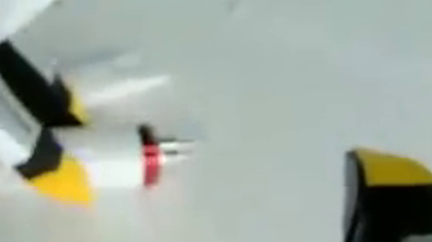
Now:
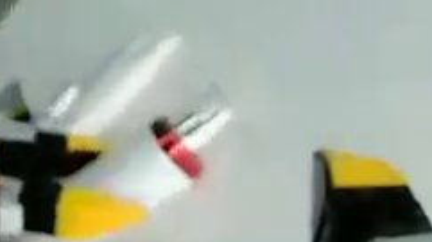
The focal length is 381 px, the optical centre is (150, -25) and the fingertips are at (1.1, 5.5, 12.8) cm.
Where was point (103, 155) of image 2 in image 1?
[84, 127]
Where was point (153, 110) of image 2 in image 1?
[138, 116]
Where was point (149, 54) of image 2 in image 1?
[138, 77]
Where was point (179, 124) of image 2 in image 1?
[162, 142]
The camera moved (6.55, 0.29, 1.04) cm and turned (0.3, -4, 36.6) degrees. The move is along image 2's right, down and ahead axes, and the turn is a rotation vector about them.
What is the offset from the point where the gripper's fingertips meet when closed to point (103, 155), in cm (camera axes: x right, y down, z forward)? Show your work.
Match in image 1: (84, 127)
Lens distortion: noticeable, but triangulation still works here
With the camera's turn undone = (84, 127) rotated by (-0.3, 4, -36.6) degrees = (213, 130)
Disparity in x = 213 − 103 = 110 px
Pixels from centre = 213 − 150 = 63 px
Depth = (focal length × move right − pixels from centre × move ahead) / disparity = (381 × 6.55 − 63 × 1.04) / 110 = (2495.55 − 65.52) / 110 = 2430.03 / 110 = 22.1 cm
Right of the camera ≈ -3.0 cm
Down from the camera ≈ 11.4 cm
From the fingertips = (right, down, depth) − fingertips = (-3.0, 11.4, 22.1) − (1.1, 5.5, 12.8) = (-4.1, 5.9, 9.3) cm
Between the fingers? no
